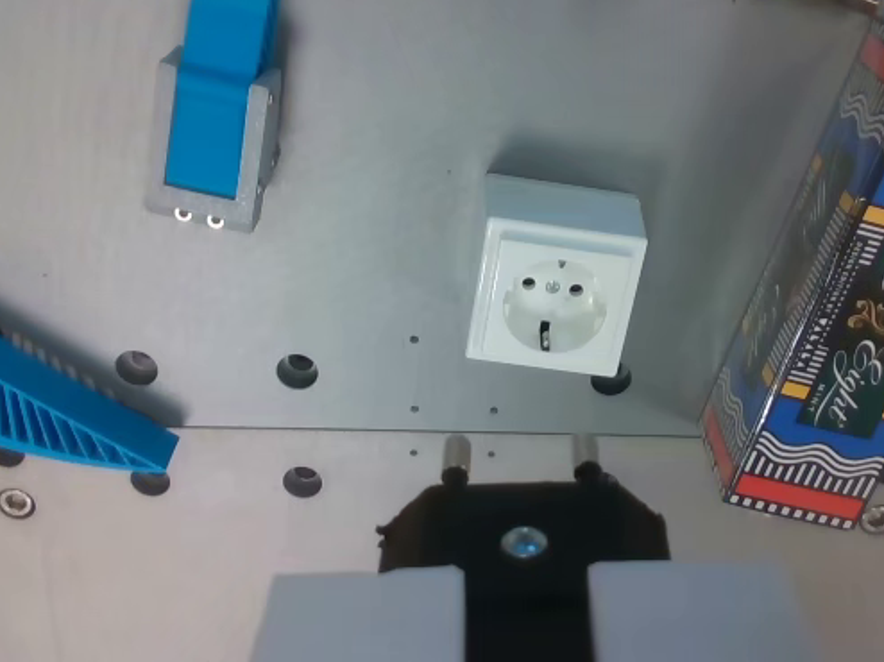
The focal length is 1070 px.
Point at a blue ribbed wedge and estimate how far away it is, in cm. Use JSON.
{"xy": [42, 399], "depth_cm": 45.0}
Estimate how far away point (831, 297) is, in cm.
39.9
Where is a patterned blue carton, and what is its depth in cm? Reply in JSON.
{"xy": [883, 283], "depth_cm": 39.8}
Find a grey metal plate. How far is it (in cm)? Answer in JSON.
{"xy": [389, 133], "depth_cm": 43.0}
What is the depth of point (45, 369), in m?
0.464
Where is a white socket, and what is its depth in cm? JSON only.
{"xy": [557, 276], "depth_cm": 42.2}
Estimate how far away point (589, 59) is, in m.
0.418
